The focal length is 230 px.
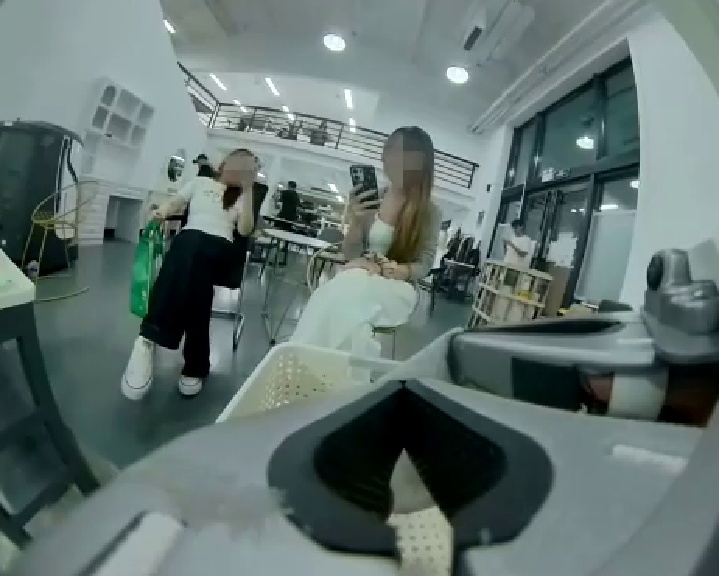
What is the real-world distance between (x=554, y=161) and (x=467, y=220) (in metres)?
2.59

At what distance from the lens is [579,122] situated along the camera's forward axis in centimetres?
219.2

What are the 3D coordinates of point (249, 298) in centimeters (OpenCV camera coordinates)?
(-103.1, 10.6, 216.5)

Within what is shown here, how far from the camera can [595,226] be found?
2072 mm

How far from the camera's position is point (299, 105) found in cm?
521.0

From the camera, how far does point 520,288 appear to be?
1956 mm

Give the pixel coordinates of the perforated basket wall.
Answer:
(301, 377)

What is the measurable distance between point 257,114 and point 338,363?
23.954 feet

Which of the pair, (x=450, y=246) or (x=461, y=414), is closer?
(x=461, y=414)

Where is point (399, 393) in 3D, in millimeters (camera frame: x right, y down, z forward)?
(17, 48, 102)

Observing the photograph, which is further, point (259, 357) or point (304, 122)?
point (304, 122)

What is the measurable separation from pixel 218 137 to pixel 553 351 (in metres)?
7.34

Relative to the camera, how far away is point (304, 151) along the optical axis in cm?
533.7

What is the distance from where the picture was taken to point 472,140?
4969 millimetres

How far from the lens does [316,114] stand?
5.44m

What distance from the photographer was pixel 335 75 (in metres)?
4.38

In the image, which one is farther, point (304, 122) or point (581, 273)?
point (304, 122)

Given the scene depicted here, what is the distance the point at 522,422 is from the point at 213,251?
1.13m
